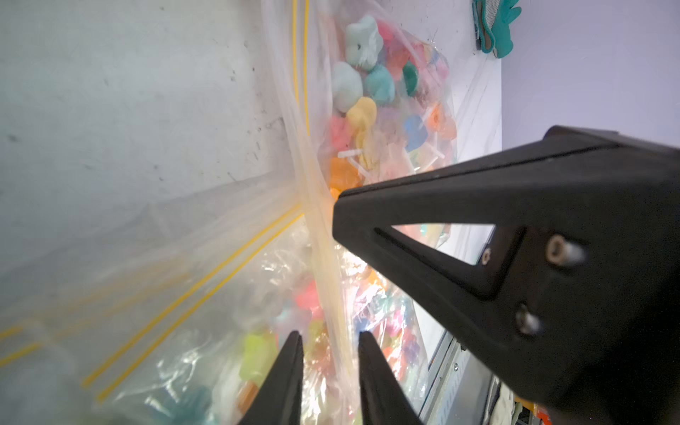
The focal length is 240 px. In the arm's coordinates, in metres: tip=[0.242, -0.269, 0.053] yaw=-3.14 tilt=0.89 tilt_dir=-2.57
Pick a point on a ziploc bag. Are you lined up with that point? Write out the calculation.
Ziploc bag: pixel (362, 86)
Spot straight below the gripper: (288, 318)
Offset right in the image ≈ 0.042 m
Offset up in the image ≈ 0.114 m
Image right, in the arm's axes = (cos(yaw), sin(yaw)) = (cos(-3.14), sin(-3.14)) = (-1.000, -0.002)
Image up, in the arm's axes = (-sin(yaw), cos(yaw)) = (0.002, -1.000)
Move = offset right × image right + offset up × image up = 0.042 × (-1.000, -0.002) + 0.114 × (0.002, -1.000) = (-0.042, -0.114) m
New position = tip + move = (0.242, -0.269) + (-0.042, -0.114) = (0.200, -0.383) m
Distance to move = √((-0.042)² + (-0.114)²) = 0.121 m
Lined up (within 0.02 m)? 0.121 ≥ 0.02, so no
